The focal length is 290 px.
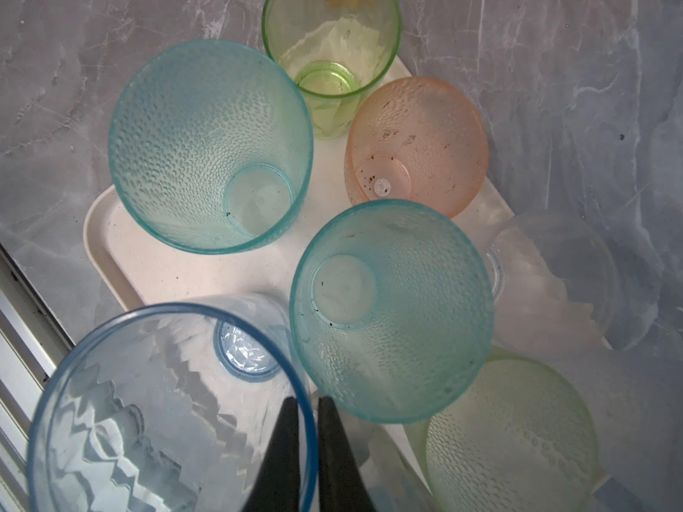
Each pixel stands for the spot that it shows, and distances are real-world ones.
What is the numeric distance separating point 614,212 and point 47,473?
14.51 inches

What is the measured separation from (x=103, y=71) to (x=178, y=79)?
0.177 meters

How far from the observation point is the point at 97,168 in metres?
0.207

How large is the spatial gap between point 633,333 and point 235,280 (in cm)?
31.8

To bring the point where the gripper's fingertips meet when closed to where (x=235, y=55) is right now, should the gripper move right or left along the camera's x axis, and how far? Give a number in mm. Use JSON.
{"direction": "left", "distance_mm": 31}

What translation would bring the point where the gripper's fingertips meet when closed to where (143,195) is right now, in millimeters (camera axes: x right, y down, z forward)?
(-71, -71, 15)

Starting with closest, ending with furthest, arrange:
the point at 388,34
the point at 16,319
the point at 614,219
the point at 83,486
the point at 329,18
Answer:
1. the point at 83,486
2. the point at 388,34
3. the point at 329,18
4. the point at 16,319
5. the point at 614,219

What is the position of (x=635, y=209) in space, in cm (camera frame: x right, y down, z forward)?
(23.7, -3.6, 25.9)

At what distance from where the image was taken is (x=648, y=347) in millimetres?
258

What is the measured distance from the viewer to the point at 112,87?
0.209 m

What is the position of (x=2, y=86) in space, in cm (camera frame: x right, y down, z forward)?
(-27.1, -12.7, 19.9)

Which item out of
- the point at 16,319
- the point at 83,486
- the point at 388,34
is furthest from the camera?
the point at 16,319

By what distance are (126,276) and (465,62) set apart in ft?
1.035

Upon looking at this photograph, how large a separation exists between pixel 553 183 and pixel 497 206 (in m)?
0.057

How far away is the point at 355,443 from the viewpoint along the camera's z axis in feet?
0.720

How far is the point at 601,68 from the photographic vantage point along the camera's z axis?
0.258 m

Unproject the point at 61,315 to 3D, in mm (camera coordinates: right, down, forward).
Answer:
(-217, 43, 203)

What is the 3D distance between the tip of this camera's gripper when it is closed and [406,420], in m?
0.039

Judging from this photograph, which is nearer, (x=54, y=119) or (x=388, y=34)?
(x=388, y=34)

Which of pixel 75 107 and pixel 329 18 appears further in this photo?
pixel 75 107

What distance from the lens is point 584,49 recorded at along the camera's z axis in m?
0.256

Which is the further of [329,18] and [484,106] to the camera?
[484,106]

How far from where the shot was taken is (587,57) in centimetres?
25.7

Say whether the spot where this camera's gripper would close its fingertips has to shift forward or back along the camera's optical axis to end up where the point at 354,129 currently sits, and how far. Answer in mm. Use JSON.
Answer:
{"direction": "forward", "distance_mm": 51}

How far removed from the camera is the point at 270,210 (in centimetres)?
22.0

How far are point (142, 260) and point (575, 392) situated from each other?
0.883 feet

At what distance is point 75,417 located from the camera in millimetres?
89
